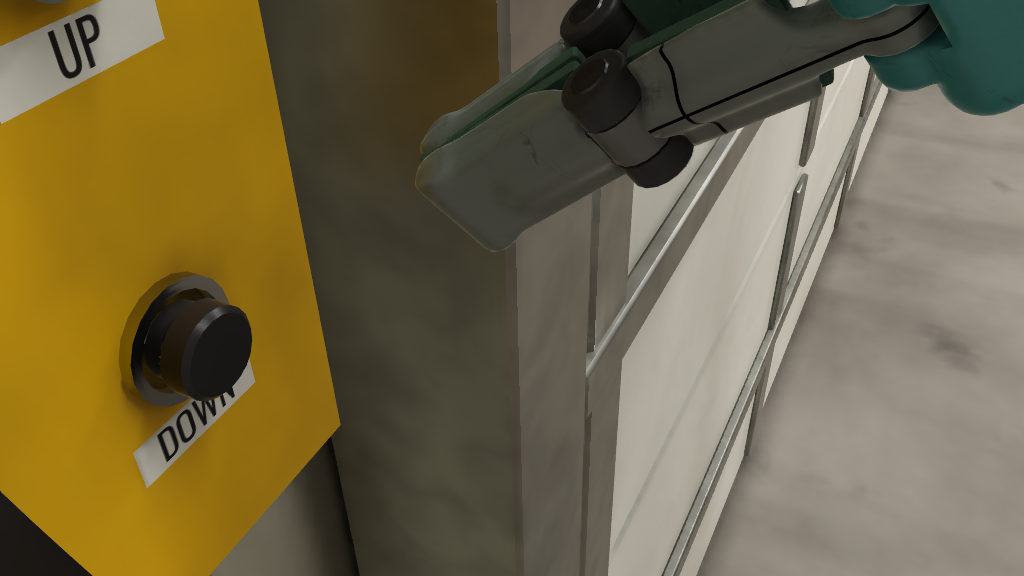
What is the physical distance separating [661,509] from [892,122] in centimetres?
205.9

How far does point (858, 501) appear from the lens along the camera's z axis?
1619mm

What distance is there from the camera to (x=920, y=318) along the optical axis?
2.003m

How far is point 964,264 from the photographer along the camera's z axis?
7.059ft

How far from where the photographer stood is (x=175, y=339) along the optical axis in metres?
0.231

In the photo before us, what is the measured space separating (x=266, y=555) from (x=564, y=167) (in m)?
0.330

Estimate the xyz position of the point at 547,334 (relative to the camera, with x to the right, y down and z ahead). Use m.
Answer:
(0.015, 0.020, 0.400)

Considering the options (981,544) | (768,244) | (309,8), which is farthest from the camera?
(981,544)

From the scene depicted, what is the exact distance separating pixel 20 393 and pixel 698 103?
159 millimetres

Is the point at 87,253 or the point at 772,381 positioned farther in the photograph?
the point at 772,381

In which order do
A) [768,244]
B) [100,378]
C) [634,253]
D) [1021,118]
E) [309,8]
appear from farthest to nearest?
[1021,118] → [768,244] → [634,253] → [309,8] → [100,378]

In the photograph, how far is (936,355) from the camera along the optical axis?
1910mm

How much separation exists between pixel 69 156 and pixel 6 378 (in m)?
0.050

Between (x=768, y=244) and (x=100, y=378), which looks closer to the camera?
(x=100, y=378)

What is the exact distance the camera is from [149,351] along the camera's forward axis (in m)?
0.236

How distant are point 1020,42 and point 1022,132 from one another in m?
2.869

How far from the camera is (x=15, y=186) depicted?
0.631 feet

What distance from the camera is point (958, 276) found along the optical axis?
2116 millimetres

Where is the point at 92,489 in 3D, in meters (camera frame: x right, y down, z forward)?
(-0.106, 0.051, 0.235)

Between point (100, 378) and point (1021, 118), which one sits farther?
point (1021, 118)

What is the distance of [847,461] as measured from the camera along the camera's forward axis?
5.550ft

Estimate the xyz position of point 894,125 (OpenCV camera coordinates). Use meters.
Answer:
(1.102, -0.468, 2.683)

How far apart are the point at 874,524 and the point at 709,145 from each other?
1.073 meters
